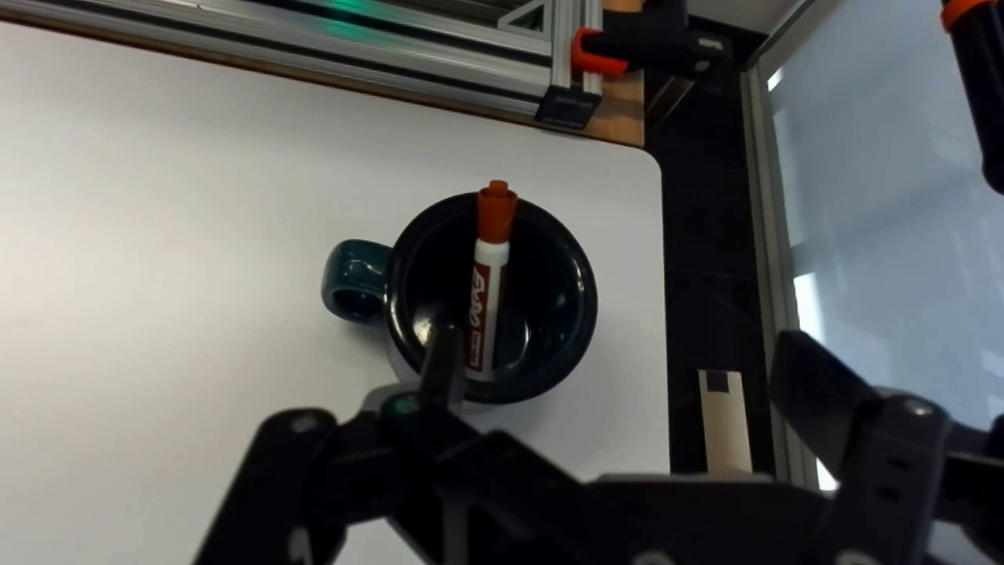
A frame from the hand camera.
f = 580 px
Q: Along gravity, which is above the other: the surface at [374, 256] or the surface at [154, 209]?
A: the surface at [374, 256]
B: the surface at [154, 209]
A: A: the surface at [374, 256]
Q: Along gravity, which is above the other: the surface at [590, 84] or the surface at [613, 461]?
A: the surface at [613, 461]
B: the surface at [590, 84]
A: B: the surface at [590, 84]
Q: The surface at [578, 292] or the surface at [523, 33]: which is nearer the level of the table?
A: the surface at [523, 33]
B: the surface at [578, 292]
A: A: the surface at [523, 33]
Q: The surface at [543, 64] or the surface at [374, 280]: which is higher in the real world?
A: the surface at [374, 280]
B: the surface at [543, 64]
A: A: the surface at [374, 280]
